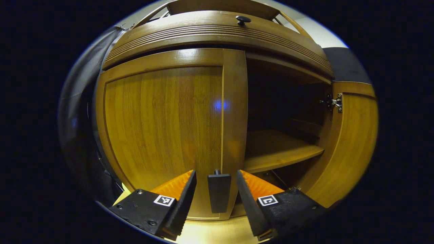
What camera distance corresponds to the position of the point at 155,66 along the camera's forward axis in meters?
0.11

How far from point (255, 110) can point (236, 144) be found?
1.148 ft

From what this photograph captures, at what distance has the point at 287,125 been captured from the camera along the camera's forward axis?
37.8 centimetres

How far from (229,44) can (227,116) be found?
0.11m

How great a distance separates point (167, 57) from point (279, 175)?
1.988ft

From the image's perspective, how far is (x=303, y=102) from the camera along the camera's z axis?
274 millimetres

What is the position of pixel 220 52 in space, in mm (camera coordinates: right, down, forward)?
(4, -101, 110)

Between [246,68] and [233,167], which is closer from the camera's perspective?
[246,68]

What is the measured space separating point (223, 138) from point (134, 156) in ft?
0.51

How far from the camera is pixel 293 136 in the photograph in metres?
0.33

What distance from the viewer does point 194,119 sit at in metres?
0.13

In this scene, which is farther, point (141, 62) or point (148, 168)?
point (148, 168)

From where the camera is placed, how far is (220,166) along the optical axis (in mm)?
152

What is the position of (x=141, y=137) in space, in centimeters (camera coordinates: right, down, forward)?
(-11.2, 2.4, 13.1)

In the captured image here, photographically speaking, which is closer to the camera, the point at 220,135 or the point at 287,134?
the point at 220,135

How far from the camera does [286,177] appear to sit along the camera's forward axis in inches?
13.46

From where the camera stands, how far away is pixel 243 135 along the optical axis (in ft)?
0.47
